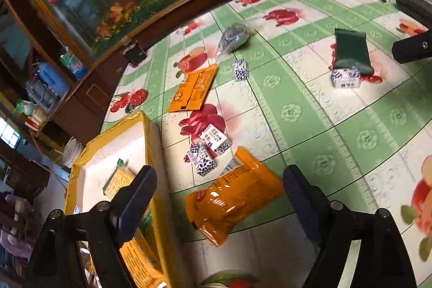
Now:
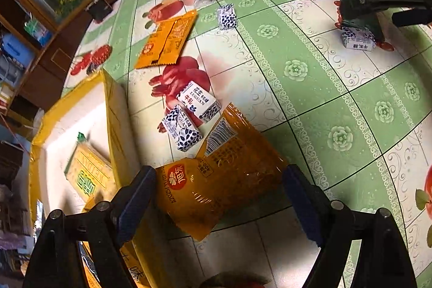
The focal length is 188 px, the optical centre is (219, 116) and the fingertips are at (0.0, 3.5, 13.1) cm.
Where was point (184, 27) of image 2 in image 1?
[207, 79]
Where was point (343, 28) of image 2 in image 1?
[333, 71]
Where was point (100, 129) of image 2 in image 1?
[137, 158]
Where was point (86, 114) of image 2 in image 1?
[126, 145]
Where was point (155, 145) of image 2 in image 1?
[181, 171]
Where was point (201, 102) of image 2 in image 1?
[216, 139]
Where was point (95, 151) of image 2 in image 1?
[131, 173]
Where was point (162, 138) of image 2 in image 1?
[187, 166]
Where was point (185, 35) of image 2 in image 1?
[207, 86]
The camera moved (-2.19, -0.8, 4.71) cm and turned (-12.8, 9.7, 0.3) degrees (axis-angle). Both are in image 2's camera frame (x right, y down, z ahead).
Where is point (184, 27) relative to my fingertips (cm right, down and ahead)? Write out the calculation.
Same point in image 1: (207, 79)
Lens distortion: too large to triangulate
Estimated depth ≈ 20.0 cm
Right of the camera ≈ -4.1 cm
Down from the camera ≈ -10.5 cm
From the fingertips = (right, down, depth) - fingertips = (-4.1, -10.5, 20.0) - (0.0, 3.5, 13.1) = (-4.1, -14.0, 6.9) cm
Would closing now pinch that exact spot? no
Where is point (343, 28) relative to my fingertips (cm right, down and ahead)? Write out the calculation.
Same point in image 1: (333, 71)
Lens distortion: too large to triangulate
Estimated depth ≈ 13.5 cm
Right of the camera ≈ 12.0 cm
Down from the camera ≈ -8.5 cm
From the fingertips = (right, down, depth) - fingertips = (12.0, -8.5, 13.5) - (0.0, 3.5, 13.1) = (12.0, -12.0, 0.4) cm
Would closing now pinch that exact spot? no
